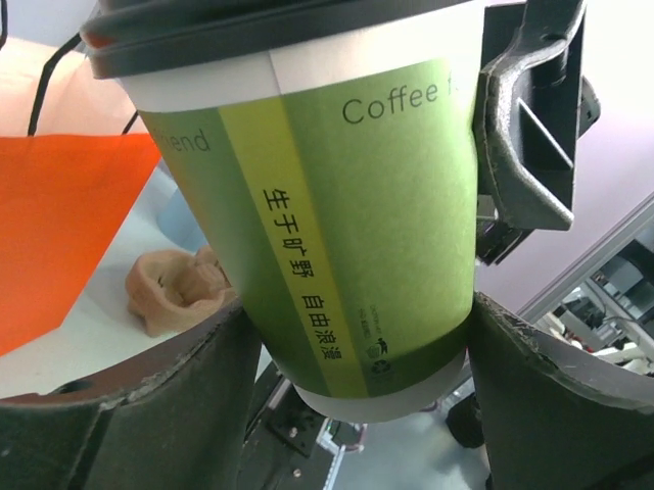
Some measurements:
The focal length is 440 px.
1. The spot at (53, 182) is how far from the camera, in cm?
31.9 cm
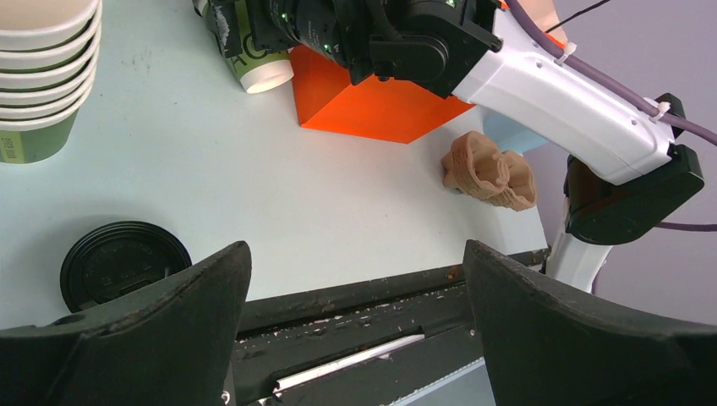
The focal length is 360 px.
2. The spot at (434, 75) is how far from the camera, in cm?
25.6 cm
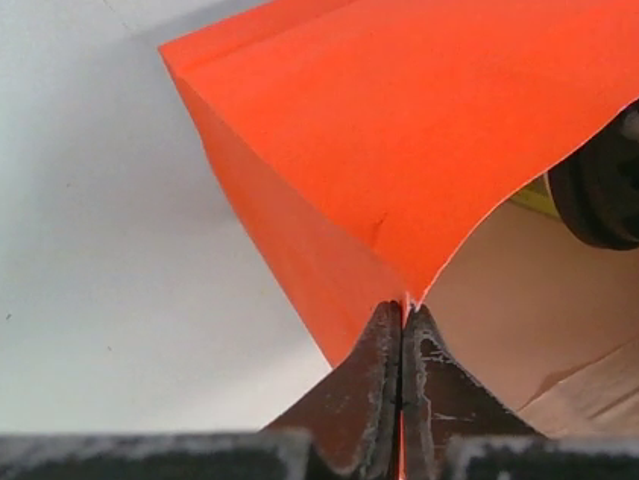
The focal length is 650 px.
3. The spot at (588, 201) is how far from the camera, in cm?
24.2 cm
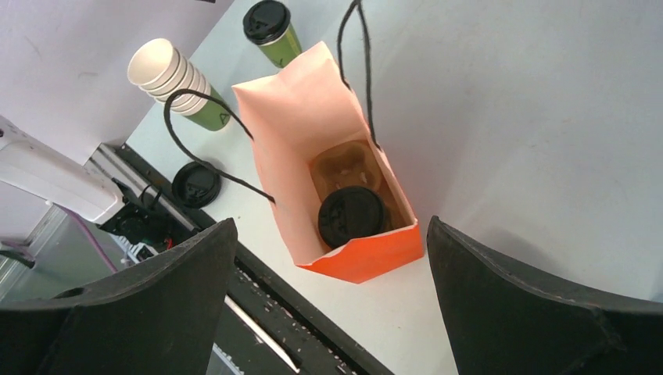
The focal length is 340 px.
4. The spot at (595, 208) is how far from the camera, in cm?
46.1 cm
